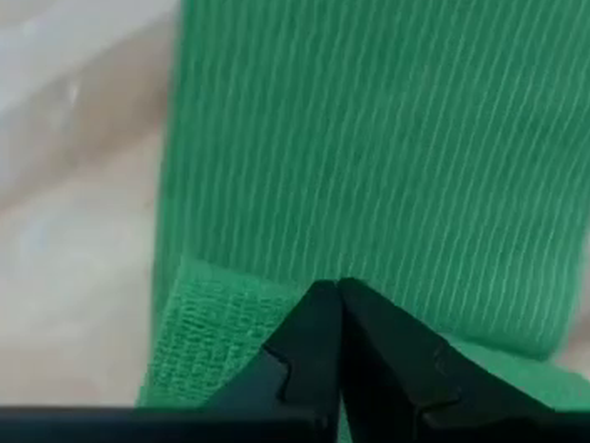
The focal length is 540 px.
is point (176,15) further away than 20 centimetres from cam
A) Yes B) No
=> B) No
State how much farther from the camera point (261,94) is than point (480,418).
A) 2.8 centimetres B) 6.2 centimetres C) 0.6 centimetres D) 1.3 centimetres
=> B) 6.2 centimetres
How far is point (44,181) from me, looking through this camera?
A) 26.5 centimetres B) 12.1 centimetres C) 8.2 centimetres D) 17.9 centimetres
=> B) 12.1 centimetres
Give the depth of point (503,181) relative to the camera.
A) 6.7 centimetres B) 12.8 centimetres C) 24.6 centimetres D) 47.3 centimetres
=> B) 12.8 centimetres
How far is point (44,181) from point (480,418)?
A) 10.4 centimetres B) 20.9 centimetres
=> A) 10.4 centimetres
distance from point (176,15) to point (455,246)?
A) 14.9 centimetres B) 8.4 centimetres C) 26.4 centimetres
=> B) 8.4 centimetres
For this image, determine the depth of point (564,213).
A) 13.3 centimetres B) 27.8 centimetres C) 6.4 centimetres D) 58.2 centimetres
=> A) 13.3 centimetres
the depth at point (455,246)?
A) 8.3 centimetres B) 21.6 centimetres C) 13.4 centimetres
=> C) 13.4 centimetres
